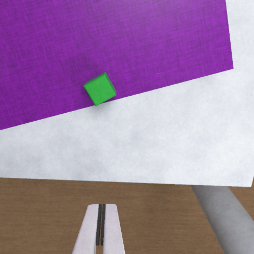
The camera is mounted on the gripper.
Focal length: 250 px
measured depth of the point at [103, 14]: 0.33 m
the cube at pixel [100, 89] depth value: 0.33 m
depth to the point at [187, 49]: 0.34 m
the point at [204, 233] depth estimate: 1.50 m
